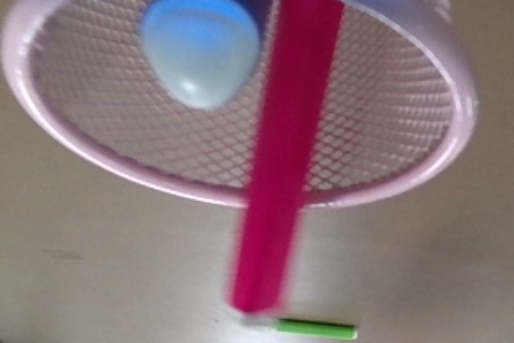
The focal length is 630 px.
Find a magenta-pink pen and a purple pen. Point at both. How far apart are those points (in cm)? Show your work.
Magenta-pink pen: pixel (286, 146), depth: about 13.9 cm
Purple pen: pixel (202, 36), depth: about 10.4 cm
Difference in the image plane: about 1.7 cm
Depth difference = 13.9 - 10.4 = 3.5 cm
Distance = sqrt(difference in the image plane^2 + depth difference^2) = sqrt(1.7^2 + 3.5^2) = 3.9 cm
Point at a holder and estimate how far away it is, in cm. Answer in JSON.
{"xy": [387, 97], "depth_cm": 14.1}
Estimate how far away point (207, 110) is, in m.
0.156
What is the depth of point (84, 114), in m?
0.136
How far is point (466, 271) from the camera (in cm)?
52.0
